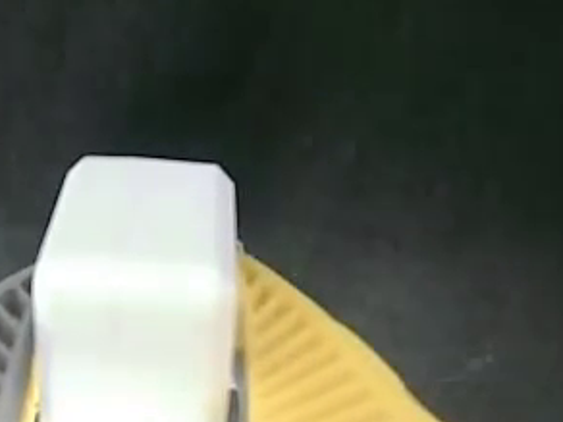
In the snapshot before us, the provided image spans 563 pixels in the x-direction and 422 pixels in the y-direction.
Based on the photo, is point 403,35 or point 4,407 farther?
point 403,35

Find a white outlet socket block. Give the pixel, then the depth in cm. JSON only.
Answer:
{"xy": [132, 357], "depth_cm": 10.4}

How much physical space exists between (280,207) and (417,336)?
32 mm

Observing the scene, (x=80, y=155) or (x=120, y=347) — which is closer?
(x=120, y=347)

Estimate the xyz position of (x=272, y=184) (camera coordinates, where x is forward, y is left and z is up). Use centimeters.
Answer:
(13.0, 0.1, 0.4)

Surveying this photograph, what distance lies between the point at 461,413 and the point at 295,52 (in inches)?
2.72

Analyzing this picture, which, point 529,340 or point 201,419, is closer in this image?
point 201,419

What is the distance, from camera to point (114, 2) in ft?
0.38

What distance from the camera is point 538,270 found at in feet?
0.47

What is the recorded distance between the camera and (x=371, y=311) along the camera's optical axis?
14.2 cm

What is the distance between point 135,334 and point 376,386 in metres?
0.03

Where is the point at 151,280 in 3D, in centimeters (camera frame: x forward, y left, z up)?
(10.1, 1.5, -0.8)

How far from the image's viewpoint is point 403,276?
0.14 meters

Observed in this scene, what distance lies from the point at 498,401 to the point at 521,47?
0.06 metres

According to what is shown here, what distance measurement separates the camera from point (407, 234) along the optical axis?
0.14 m

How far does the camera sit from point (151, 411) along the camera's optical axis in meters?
0.11

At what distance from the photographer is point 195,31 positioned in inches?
4.63

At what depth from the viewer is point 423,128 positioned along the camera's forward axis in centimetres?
12.8
